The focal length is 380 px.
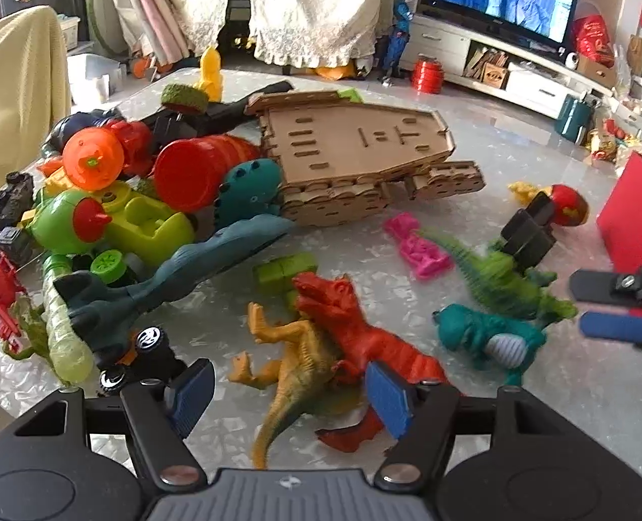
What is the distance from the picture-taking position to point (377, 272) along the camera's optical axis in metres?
0.266

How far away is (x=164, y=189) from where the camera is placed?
0.227m

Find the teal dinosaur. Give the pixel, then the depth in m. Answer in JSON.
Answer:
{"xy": [491, 337], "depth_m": 0.199}

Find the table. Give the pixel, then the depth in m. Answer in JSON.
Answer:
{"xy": [597, 402], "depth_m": 0.201}

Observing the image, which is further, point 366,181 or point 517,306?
point 366,181

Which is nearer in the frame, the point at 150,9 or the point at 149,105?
the point at 149,105

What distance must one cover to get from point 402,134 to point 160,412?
11.46 inches

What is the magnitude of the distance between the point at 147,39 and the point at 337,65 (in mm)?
1026

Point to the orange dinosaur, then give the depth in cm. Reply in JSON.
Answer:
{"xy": [300, 362], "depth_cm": 17.5}

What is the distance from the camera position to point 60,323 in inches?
6.80

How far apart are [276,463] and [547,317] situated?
0.635 feet

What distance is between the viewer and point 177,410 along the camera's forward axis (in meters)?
0.090

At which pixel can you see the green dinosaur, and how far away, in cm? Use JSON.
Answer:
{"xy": [506, 276], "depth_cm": 22.7}

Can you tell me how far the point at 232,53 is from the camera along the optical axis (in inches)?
72.31

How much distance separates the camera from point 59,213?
0.183 metres

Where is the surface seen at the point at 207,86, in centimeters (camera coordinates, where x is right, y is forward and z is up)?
(-12.4, 37.5, 19.7)

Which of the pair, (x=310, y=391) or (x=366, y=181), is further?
(x=366, y=181)

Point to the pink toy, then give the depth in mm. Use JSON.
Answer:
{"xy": [418, 249], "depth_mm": 271}

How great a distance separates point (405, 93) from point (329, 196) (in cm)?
176.9

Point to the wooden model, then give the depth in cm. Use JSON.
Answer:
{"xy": [355, 156], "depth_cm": 28.7}

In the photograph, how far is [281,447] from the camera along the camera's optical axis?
170 millimetres

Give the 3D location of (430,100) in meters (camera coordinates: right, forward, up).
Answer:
(0.574, 1.752, 0.824)

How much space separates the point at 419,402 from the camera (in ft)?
0.329
